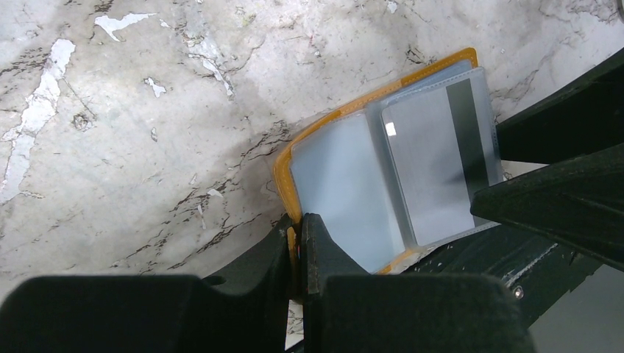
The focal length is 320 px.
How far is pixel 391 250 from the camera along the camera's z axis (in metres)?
0.19

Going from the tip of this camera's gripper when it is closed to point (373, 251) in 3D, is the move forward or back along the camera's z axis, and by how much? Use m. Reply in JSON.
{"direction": "forward", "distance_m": 0.032}

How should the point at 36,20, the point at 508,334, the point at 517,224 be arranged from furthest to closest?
1. the point at 517,224
2. the point at 36,20
3. the point at 508,334

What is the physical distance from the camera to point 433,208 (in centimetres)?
18.2

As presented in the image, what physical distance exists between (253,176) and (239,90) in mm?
40

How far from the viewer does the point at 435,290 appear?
0.108 feet

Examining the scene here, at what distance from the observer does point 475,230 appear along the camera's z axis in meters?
0.19

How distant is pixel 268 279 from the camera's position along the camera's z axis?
0.247ft

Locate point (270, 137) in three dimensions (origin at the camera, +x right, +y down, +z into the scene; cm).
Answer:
(-2.1, -2.1, 15.3)

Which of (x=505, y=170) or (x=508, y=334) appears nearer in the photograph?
(x=508, y=334)

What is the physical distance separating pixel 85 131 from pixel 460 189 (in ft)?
0.59

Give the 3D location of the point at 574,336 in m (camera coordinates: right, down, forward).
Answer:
(0.255, 0.153, 0.310)

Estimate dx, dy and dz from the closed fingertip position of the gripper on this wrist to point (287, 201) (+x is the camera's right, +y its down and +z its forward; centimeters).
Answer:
(-0.5, -0.9, -1.2)

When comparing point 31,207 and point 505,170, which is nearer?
point 31,207

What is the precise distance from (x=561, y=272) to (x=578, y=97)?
0.20 metres

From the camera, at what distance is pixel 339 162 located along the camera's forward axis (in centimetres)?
16.2

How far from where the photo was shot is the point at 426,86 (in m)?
0.17

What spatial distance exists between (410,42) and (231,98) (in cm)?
10.6

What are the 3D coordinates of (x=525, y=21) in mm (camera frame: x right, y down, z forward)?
(144, -109, 216)

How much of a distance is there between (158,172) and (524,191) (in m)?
0.15

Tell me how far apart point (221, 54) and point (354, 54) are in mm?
68

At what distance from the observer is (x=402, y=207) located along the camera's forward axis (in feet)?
0.60

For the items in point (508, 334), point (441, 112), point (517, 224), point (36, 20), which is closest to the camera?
point (508, 334)

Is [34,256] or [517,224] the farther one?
[517,224]

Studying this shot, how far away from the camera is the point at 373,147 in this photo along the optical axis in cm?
17.3

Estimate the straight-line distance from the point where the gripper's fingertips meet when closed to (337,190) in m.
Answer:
0.03

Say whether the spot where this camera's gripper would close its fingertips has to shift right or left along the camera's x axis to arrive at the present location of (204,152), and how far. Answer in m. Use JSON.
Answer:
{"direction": "left", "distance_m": 0.042}
